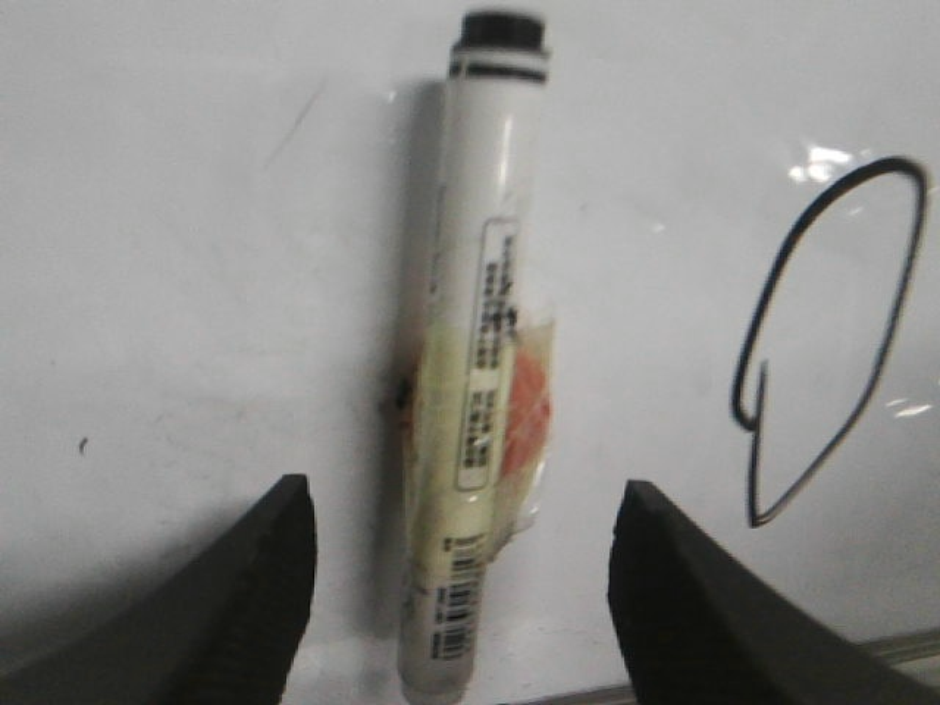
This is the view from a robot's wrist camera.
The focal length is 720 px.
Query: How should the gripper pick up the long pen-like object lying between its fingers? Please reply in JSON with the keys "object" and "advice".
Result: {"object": "long pen-like object", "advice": "Close the fingers gently on both sides of the barrel near its middle so it stays balanced and does not roll away."}
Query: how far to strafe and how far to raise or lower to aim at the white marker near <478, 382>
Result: 2 millimetres right, 24 millimetres up
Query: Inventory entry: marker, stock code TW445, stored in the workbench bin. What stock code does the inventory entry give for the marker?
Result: The stock code given for the marker is TW445.
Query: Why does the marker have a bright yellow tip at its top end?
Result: The top end of the marker is actually black, not bright yellow.
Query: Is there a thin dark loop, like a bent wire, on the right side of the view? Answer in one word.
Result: Yes
